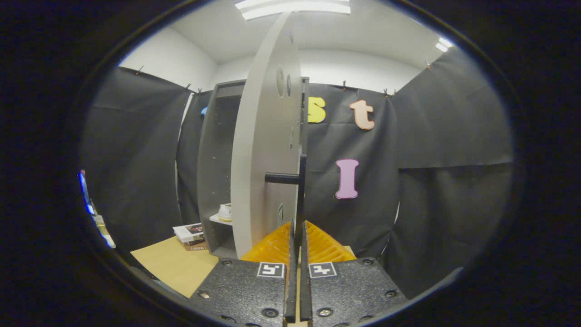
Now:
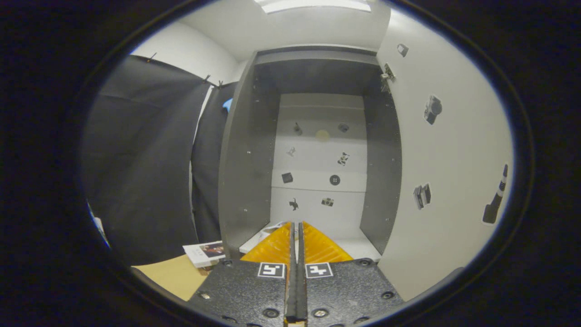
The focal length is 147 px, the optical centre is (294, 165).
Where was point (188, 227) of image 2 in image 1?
[175, 214]
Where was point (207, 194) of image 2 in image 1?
[190, 186]
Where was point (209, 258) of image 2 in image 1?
[192, 234]
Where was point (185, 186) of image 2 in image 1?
[172, 180]
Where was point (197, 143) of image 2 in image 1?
[181, 144]
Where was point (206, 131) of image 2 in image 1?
[187, 134]
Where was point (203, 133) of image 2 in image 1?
[185, 136]
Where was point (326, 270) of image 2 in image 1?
on the gripper
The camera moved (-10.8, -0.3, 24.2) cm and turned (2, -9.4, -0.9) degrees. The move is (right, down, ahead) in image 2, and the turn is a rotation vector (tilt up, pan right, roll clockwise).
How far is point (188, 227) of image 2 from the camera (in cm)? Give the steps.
In image 1: (175, 214)
Lens distortion: too large to triangulate
Estimated depth ≈ 74.0 cm
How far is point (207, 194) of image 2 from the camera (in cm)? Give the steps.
In image 1: (190, 186)
Lens distortion: too large to triangulate
Estimated depth ≈ 78.5 cm
